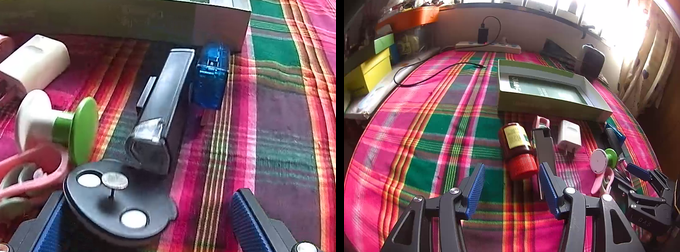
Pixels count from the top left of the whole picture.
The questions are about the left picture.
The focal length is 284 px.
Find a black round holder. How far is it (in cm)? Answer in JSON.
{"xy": [118, 208], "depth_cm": 10.2}
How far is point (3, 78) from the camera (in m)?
0.160
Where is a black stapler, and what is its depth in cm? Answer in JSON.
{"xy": [162, 112], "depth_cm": 12.4}
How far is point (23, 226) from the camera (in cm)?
8.5
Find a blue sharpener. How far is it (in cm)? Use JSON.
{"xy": [211, 77], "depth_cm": 13.0}
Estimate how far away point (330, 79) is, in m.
0.178
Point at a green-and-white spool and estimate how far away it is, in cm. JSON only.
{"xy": [59, 126], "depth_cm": 12.2}
